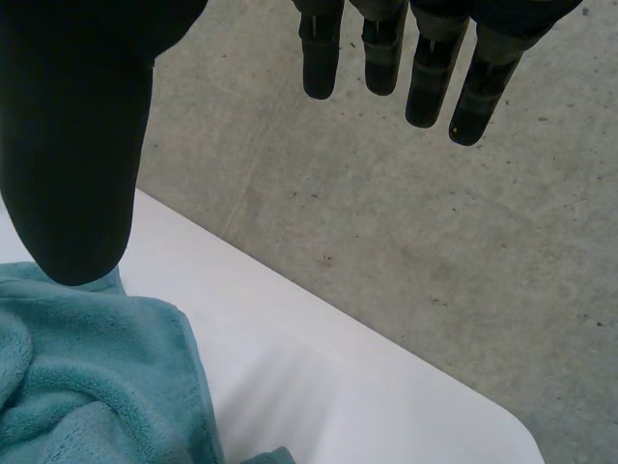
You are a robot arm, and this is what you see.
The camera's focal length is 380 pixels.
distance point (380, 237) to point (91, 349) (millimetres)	478
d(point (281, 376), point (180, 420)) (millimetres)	180
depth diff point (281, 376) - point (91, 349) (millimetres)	133
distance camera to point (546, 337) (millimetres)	631
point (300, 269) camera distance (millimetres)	733
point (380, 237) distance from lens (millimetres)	680
